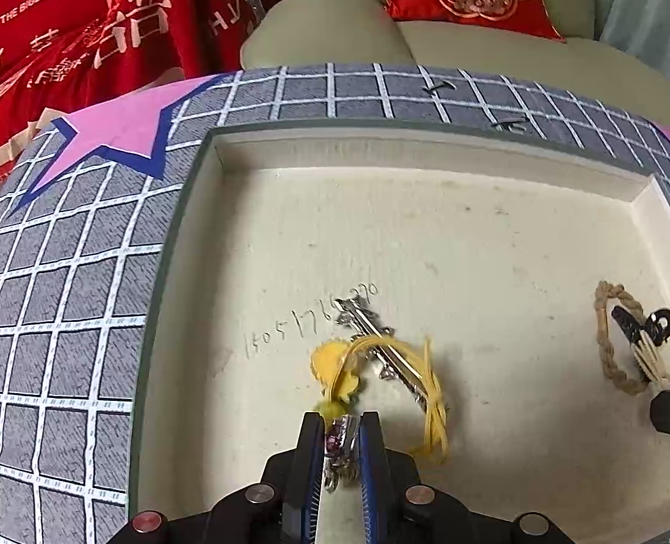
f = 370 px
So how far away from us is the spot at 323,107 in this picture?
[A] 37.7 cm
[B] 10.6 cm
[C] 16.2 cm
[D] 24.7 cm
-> [D]
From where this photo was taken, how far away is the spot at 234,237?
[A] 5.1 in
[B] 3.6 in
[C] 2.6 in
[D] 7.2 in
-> [D]
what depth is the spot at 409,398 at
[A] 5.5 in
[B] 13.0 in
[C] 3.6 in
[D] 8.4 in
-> [A]
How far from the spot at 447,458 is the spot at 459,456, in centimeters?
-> 0.5 cm
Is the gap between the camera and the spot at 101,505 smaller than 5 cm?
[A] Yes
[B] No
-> [B]
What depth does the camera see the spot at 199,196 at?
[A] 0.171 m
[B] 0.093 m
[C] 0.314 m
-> [A]
